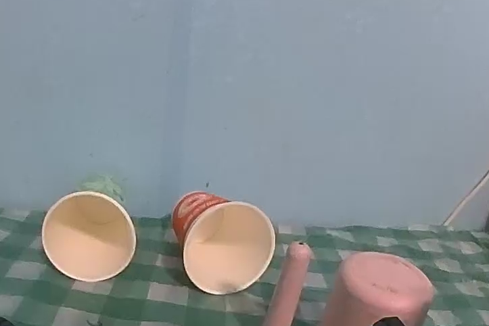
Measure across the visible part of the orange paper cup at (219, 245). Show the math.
True size ≈ 8.8 cm
Edges: (208, 292), (231, 201)
Apparent size = √((231 - 208)² + (292 - 201)²) = 94 px
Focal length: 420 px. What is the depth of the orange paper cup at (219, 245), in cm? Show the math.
Distance from the camera = focal length · true size / apparent size = 420 · 8.8 / 94 = 39.3 cm
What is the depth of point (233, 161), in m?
0.508
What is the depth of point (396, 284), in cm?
23.3
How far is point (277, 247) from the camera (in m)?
0.479
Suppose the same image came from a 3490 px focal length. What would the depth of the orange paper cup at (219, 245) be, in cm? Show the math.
Distance from the camera = focal length · true size / apparent size = 3490 · 8.8 / 94 = 326.7 cm
